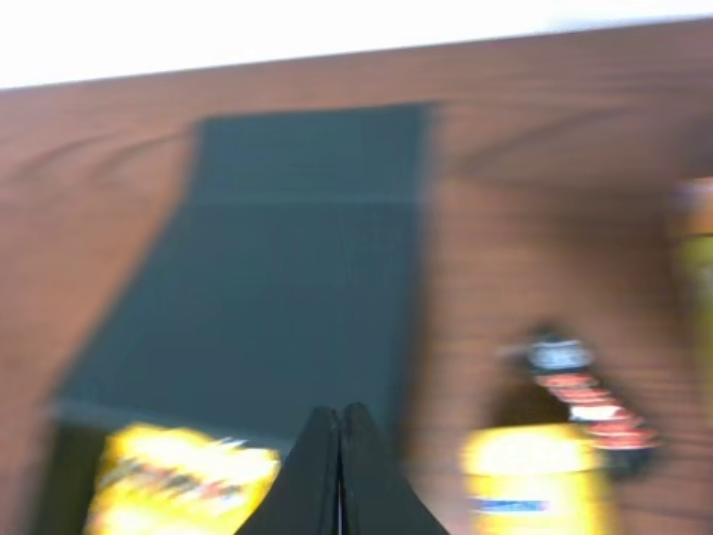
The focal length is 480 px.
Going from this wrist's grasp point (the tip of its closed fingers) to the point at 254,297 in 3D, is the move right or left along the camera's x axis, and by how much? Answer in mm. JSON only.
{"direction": "left", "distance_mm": 59}

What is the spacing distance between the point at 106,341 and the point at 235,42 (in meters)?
0.28

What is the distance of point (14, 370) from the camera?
0.38 metres

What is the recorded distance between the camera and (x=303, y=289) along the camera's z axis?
0.979 feet

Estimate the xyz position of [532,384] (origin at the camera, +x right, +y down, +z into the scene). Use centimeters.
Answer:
(10.2, 6.8, 28.6)

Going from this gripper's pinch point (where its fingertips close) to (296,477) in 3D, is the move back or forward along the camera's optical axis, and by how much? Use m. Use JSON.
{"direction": "back", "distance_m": 0.030}

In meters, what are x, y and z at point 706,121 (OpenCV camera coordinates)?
(0.214, -0.090, 0.303)

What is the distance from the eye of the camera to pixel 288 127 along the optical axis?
37.9 centimetres

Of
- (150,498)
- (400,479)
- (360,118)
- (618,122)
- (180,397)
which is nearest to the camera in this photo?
(400,479)

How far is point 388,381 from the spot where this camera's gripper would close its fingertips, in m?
0.15

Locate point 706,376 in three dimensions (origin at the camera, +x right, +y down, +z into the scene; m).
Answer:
(0.187, 0.059, 0.266)

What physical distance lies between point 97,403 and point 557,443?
24.1 cm

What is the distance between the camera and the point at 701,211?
0.925ft

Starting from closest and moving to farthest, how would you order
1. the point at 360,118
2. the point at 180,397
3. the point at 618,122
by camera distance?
the point at 180,397
the point at 618,122
the point at 360,118

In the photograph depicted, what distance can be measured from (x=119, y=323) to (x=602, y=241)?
0.30m

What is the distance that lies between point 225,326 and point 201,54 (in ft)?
0.91

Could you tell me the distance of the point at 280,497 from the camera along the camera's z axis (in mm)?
60

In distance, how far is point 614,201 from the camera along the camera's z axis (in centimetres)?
30.3

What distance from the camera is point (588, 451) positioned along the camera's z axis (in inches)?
9.04

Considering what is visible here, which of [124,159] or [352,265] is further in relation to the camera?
[124,159]

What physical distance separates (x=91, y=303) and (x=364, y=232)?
0.23 meters

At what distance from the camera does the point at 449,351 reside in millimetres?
302

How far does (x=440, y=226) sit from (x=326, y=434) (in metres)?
0.26

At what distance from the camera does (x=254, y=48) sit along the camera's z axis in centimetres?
41.3

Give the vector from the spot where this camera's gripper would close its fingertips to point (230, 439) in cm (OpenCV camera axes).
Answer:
(-5.8, 5.2, 14.4)

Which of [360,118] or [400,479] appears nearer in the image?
[400,479]
